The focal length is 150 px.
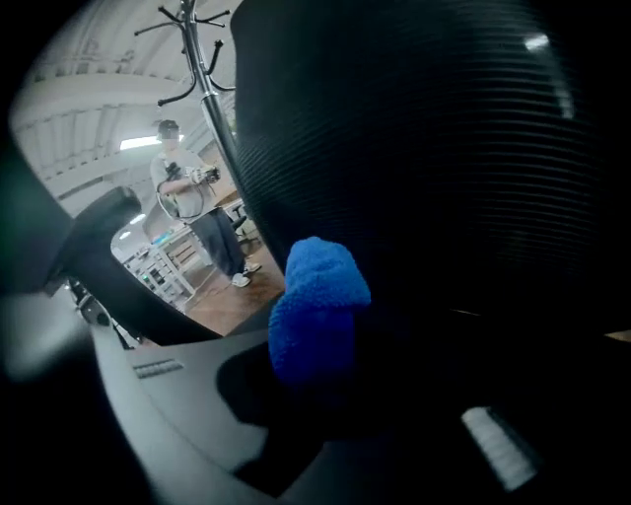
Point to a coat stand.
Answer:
(198, 49)

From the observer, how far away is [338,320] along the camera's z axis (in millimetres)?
68

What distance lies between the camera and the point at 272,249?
41.0 cm

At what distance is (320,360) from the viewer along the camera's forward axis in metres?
0.062

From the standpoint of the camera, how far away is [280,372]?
0.191 ft

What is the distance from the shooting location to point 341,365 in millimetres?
63

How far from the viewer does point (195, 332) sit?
0.497 feet

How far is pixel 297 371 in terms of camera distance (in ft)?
0.193

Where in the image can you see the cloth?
[315,306]
